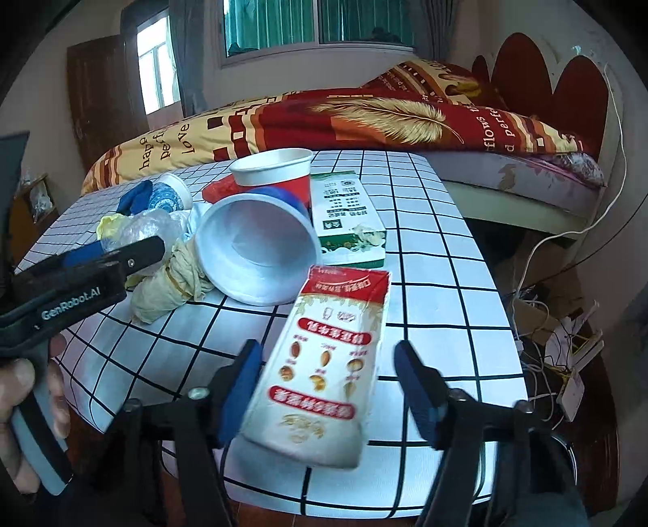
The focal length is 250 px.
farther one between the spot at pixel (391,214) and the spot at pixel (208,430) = the spot at pixel (391,214)
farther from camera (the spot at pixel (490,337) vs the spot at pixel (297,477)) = the spot at pixel (490,337)
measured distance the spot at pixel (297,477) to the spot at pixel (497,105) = 150.8 centimeters
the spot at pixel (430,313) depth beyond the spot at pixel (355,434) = 7.9 centimeters
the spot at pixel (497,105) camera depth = 80.5 centimeters
